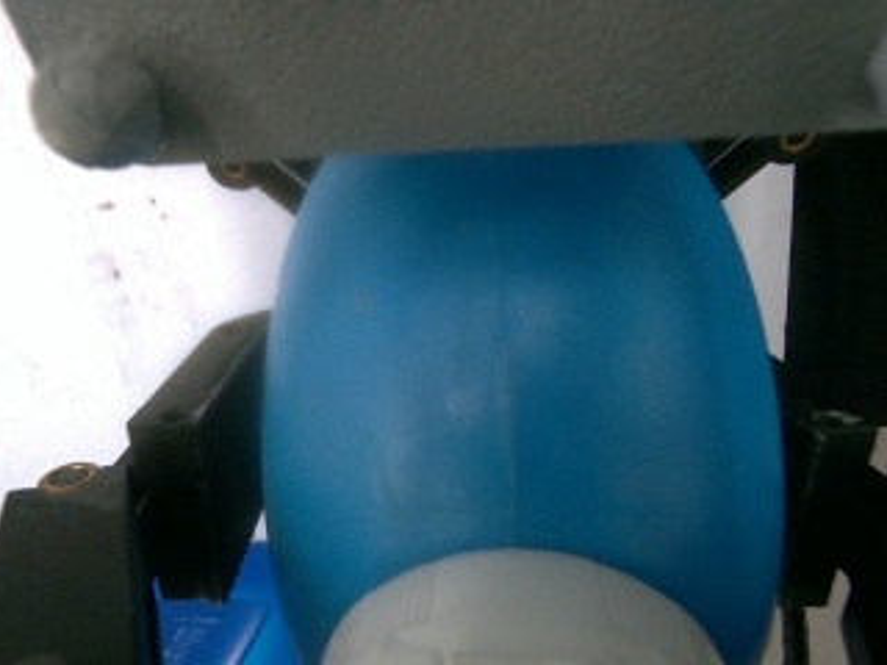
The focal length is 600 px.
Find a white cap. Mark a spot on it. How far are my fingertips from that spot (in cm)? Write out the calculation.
Where the fingertips would meet: pixel (462, 372), depth ≈ 11.4 cm
White cap: pixel (497, 605), depth ≈ 5.4 cm
Ahead = object depth - fingertip depth = 5.4 - 11.4 = -6.0 cm
Right of the fingertips ≈ -0.2 cm
Down from the fingertips ≈ 1.7 cm
Straight-line distance = √(ahead² + right² + down²) = √((-6.0)² + (-0.2)² + 1.7²) = 6.2 cm
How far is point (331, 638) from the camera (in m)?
0.061
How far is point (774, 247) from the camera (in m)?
0.240
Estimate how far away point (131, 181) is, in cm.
26.7
